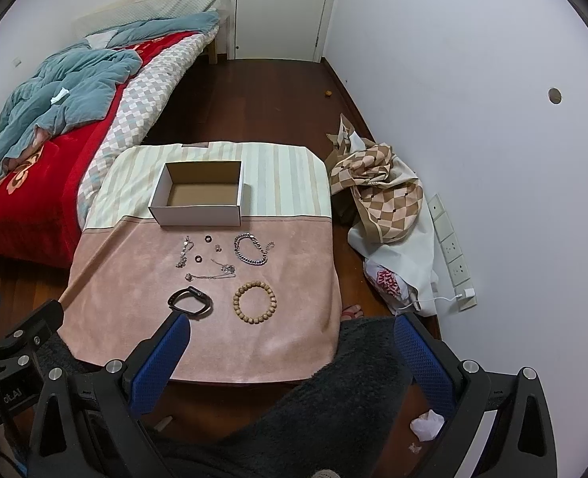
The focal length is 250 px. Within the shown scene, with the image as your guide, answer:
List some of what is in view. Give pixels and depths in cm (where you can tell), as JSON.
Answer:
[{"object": "plastic bag", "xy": [387, 283], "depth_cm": 76.6}, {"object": "black watch band", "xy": [190, 301]}, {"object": "empty white cardboard box", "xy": [196, 215], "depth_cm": 43.7}, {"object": "small cloth-covered table", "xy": [127, 292], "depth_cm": 38.4}, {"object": "silver chain bracelet", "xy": [251, 249]}, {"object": "lap", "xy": [313, 411], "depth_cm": 27.3}]

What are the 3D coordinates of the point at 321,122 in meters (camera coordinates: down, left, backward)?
(-0.751, -0.180, -1.445)

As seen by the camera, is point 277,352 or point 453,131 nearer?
point 277,352

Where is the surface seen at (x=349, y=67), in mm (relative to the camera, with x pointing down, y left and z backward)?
(-1284, -420, -1466)

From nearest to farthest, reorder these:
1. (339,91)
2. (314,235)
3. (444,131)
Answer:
(314,235)
(444,131)
(339,91)

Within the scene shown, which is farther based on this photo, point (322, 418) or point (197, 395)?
point (197, 395)

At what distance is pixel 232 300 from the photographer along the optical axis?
1.355 feet

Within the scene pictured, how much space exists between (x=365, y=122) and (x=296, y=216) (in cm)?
118.9

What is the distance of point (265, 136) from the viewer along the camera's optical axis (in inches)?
51.47

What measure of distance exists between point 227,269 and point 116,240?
25.9cm

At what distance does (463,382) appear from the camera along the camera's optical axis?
0.055 metres

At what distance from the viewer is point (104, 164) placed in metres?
0.506

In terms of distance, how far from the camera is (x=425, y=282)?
73.3 centimetres

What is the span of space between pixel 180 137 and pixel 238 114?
0.394 m

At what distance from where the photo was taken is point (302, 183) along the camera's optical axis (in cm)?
55.8

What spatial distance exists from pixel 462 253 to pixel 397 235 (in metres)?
0.253

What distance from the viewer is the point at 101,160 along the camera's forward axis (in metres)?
0.500

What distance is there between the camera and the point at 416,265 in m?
0.769
